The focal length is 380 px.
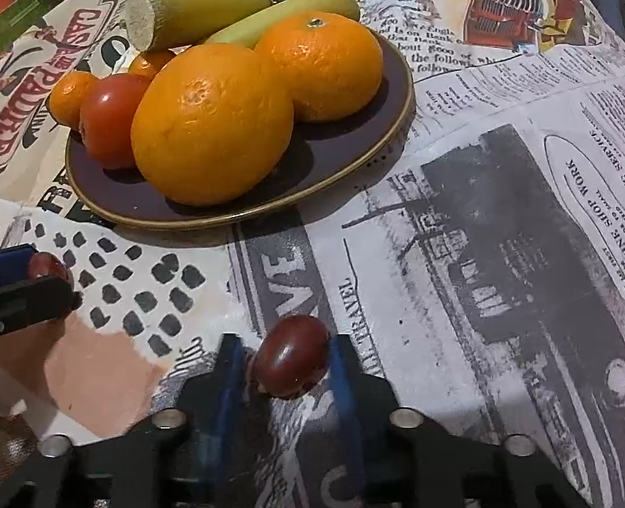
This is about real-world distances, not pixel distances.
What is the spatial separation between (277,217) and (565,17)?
304 mm

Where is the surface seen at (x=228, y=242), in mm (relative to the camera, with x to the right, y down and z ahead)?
(-33, -5, 149)

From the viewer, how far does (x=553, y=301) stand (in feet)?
0.40

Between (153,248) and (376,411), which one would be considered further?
(153,248)

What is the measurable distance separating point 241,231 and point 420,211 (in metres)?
0.07

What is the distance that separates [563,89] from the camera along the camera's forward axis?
17.1cm

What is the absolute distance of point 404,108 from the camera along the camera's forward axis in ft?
0.53

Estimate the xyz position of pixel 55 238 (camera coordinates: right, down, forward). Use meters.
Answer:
(-0.135, -0.009, 0.168)

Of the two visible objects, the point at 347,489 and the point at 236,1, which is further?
the point at 236,1

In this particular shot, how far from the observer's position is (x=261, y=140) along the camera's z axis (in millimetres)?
127

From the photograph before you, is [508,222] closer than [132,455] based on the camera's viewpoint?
No

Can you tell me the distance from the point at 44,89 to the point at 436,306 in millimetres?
387

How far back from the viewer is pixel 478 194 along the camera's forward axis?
14.8 cm

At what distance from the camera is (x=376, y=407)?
0.276ft

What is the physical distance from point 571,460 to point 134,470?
0.12 meters

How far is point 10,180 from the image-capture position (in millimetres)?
211

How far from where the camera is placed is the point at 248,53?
0.13 m

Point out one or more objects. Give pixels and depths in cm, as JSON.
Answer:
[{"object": "dark plate", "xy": [354, 154], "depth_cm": 15.0}]
